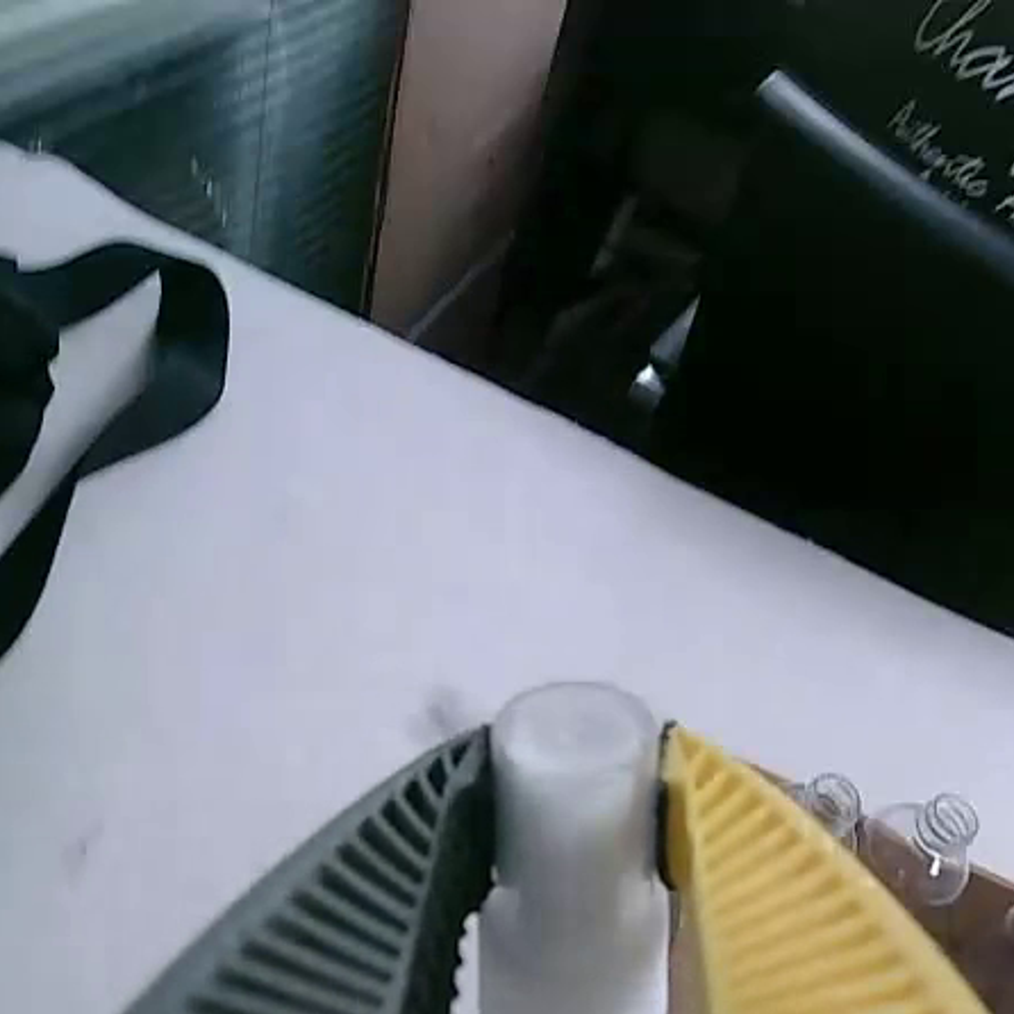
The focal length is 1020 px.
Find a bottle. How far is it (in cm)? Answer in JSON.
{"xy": [915, 842], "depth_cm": 37.4}
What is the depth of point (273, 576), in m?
0.501
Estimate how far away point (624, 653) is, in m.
0.537
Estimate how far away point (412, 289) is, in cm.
140.3
